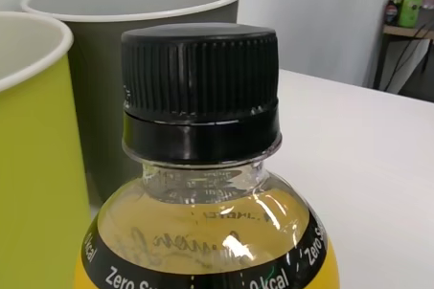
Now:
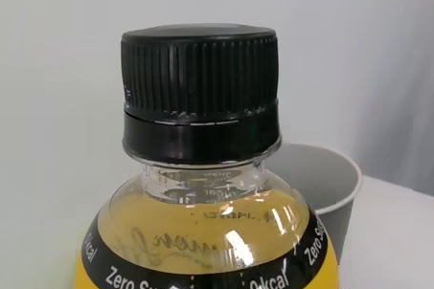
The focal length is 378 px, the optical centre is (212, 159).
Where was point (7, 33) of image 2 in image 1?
out of view
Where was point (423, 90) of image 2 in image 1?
out of view
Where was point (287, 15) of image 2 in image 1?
out of view
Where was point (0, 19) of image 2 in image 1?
out of view
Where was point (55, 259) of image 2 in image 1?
out of view
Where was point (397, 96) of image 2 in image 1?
out of view
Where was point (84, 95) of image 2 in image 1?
out of view
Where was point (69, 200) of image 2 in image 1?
out of view
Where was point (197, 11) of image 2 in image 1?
out of view
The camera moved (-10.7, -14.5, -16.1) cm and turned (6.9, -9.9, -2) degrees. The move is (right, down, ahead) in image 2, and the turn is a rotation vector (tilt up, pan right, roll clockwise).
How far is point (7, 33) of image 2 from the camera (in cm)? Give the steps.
Same point in image 1: out of view, so can't triangulate
Estimated depth ≈ 34.1 cm
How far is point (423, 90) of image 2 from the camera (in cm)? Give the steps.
Same point in image 1: out of view, so can't triangulate
Estimated depth ≈ 114.1 cm
